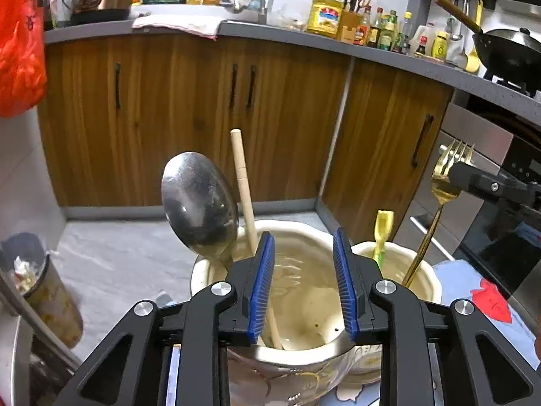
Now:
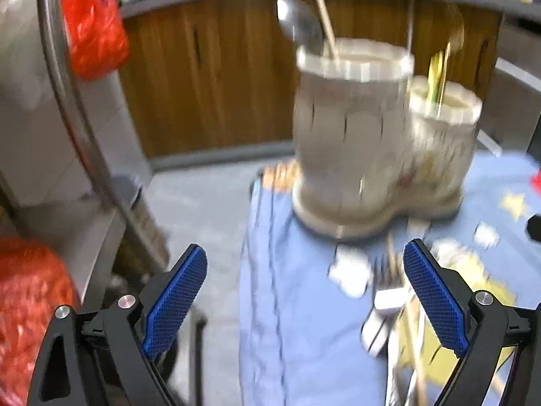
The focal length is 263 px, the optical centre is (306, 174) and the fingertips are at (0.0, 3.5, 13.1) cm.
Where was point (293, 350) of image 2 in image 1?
out of view
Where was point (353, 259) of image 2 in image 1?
out of view
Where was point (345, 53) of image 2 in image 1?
[266, 223]
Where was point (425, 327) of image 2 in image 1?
out of view
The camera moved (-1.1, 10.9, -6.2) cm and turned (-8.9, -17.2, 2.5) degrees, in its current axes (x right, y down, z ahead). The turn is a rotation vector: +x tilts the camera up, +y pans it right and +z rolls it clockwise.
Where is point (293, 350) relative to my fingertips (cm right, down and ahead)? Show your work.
In image 1: out of view, so can't triangulate
Estimated depth: about 15.2 cm
Right of the camera: about -0.9 cm
Down from the camera: about 12.2 cm
Offset = (right, down, depth) - fingertips = (-0.9, 12.2, 15.2) - (0.0, 3.5, 13.1) = (-0.9, 8.7, 2.1) cm
Between the fingers? no
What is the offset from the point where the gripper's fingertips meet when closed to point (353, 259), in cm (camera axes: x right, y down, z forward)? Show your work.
In image 1: out of view, so can't triangulate
Estimated depth: about 21.5 cm
Right of the camera: about 4.1 cm
Down from the camera: about 7.3 cm
Offset = (right, down, depth) - fingertips = (4.1, 7.3, 21.5) - (0.0, 3.5, 13.1) = (4.1, 3.8, 8.4) cm
Between the fingers? no
